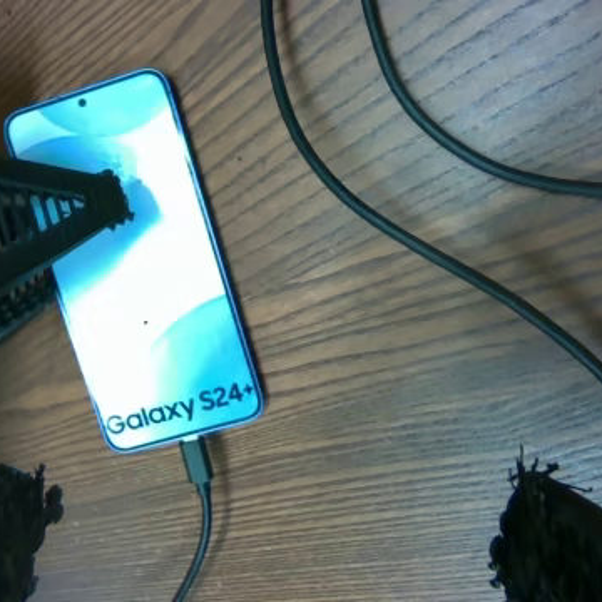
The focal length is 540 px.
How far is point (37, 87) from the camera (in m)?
0.265
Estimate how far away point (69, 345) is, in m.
0.294
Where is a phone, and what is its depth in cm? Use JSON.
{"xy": [144, 291], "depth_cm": 24.7}
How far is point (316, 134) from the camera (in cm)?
21.3
